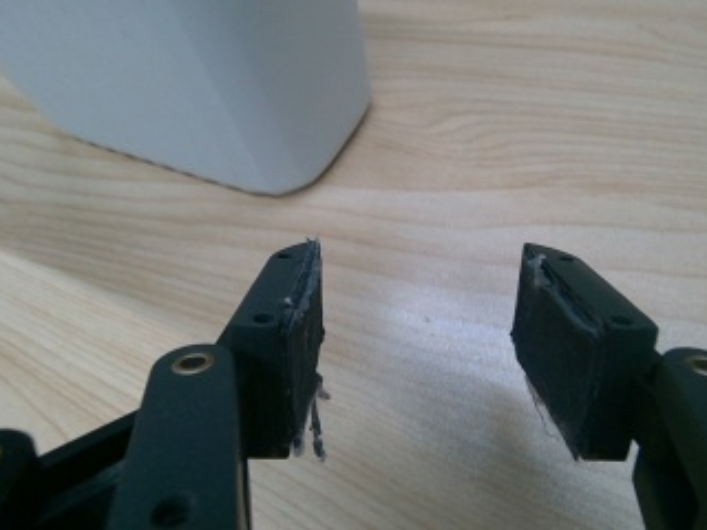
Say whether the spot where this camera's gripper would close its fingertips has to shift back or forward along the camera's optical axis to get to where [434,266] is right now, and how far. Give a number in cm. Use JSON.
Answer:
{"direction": "forward", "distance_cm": 3.8}

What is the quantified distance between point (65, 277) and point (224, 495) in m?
0.16

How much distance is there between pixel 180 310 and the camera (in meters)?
0.16

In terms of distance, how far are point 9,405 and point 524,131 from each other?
0.19 m

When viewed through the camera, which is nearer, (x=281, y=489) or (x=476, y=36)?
(x=281, y=489)

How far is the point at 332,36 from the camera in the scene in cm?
15.0

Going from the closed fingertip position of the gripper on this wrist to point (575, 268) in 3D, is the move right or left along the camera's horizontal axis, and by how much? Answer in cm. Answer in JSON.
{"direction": "right", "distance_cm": 2.5}

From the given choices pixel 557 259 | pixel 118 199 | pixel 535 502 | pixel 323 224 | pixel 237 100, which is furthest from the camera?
pixel 118 199

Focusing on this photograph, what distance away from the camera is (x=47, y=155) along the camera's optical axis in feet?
0.72

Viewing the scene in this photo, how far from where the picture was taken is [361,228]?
0.16 meters

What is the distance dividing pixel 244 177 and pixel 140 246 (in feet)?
0.15

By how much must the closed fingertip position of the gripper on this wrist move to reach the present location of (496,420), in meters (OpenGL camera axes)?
(0.021, -0.034, -0.010)

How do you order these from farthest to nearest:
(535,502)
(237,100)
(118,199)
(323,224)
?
(118,199)
(323,224)
(237,100)
(535,502)

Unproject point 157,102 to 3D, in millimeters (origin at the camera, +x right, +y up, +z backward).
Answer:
(-60, 51, -152)

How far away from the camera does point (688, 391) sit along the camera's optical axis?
0.06 m

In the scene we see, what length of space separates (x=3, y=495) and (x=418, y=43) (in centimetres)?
21.3

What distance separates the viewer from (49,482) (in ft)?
0.21

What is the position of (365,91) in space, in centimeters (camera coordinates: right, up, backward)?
(0.5, 6.6, -18.2)

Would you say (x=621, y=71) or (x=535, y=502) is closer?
(x=535, y=502)

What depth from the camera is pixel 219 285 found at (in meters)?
0.16

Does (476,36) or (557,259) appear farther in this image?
(476,36)

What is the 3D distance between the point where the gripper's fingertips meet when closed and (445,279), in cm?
3.7

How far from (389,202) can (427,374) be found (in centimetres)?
6.3

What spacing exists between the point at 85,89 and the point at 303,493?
149 mm

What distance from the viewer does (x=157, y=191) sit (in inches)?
7.58

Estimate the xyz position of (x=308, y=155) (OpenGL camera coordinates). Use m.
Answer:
(-0.015, 0.037, -0.164)

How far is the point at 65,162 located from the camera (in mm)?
214
